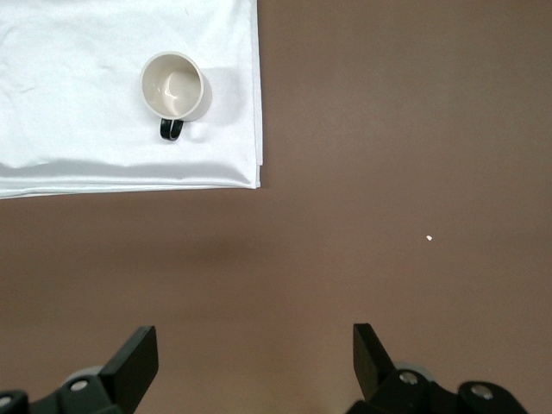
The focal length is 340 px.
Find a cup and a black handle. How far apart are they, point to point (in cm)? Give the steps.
Cup: pixel (177, 92), depth ≈ 56.6 cm
Black handle: pixel (171, 128), depth ≈ 55.2 cm
Offset across the image ≈ 6.5 cm
Depth offset = 56.6 − 55.2 = 1.4 cm
Straight-line distance = √(offset across the image² + depth offset²) = √(6.5² + 1.4²) = 6.6 cm
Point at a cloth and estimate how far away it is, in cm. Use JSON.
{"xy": [79, 129], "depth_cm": 57.6}
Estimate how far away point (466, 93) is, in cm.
56.0
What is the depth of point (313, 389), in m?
0.655
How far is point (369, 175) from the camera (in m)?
0.585
